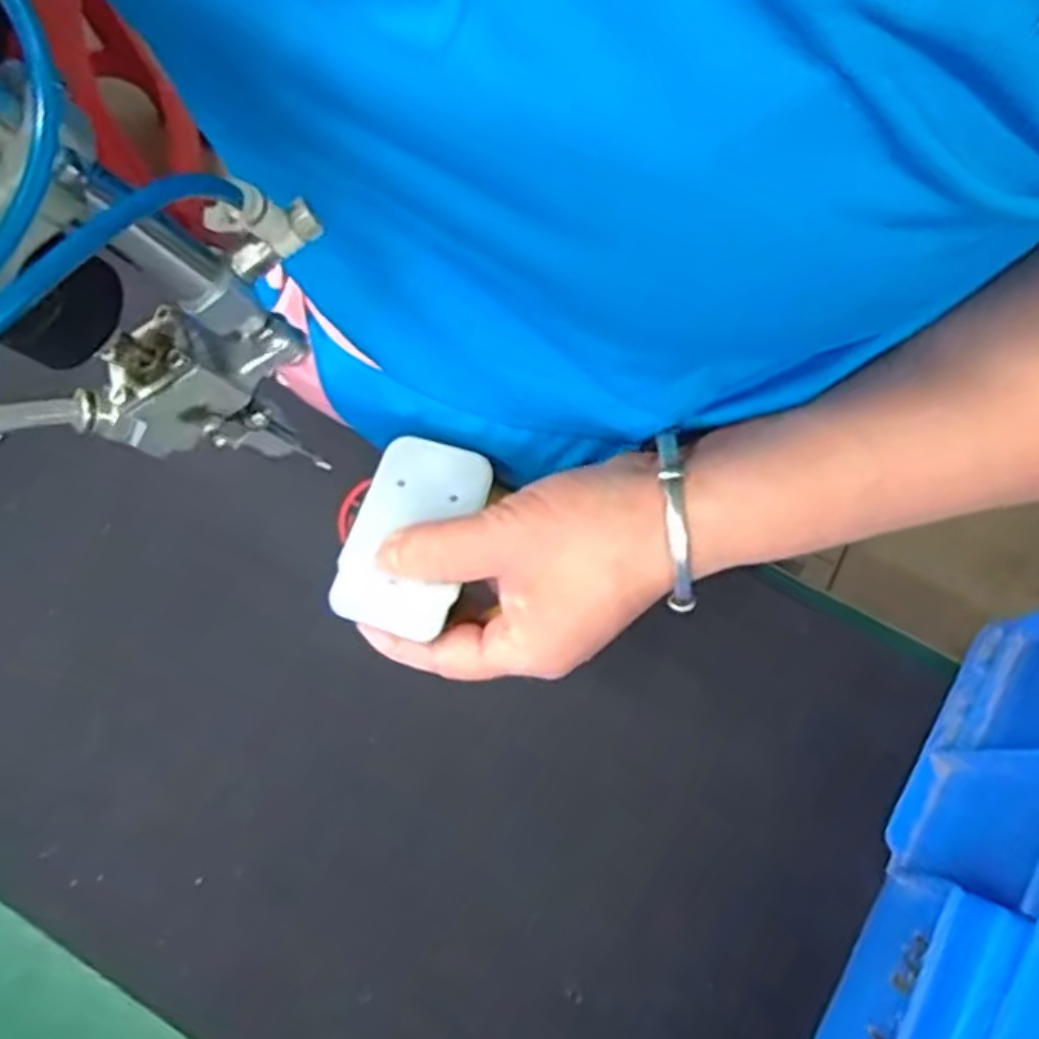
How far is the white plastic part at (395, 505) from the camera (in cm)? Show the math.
Edge pixels: (438, 442), (381, 631)
True size ≈ 7.0 cm
Apparent size = √((438 − 381)² + (631 − 442)²) = 197 px
Focal length ≈ 870 px
Depth = focal length × true size ÷ apparent size = 870 × 7.0 ÷ 197 = 30.9 cm
